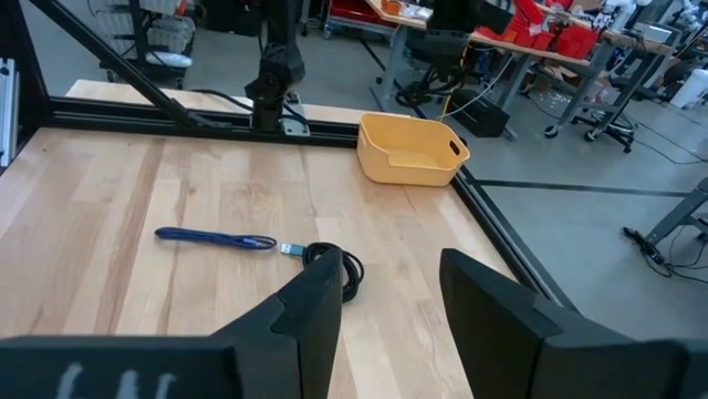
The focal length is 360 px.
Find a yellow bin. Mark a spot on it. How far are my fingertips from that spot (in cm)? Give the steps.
Where the fingertips would meet: pixel (390, 261), depth ~ 10.9 cm
Yellow bin: pixel (412, 151), depth ~ 75.7 cm
Forward = object depth - fingertip depth = 75.7 - 10.9 = 64.8 cm
Right of the fingertips ~ 10.9 cm
Down from the fingertips ~ -12.3 cm
Straight-line distance = sqrt(forward**2 + right**2 + down**2) = sqrt(64.8**2 + 10.9**2 + (-12.3)**2) = 66.9 cm
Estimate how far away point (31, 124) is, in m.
0.549
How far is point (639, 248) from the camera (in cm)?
223.3
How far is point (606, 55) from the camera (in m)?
2.880
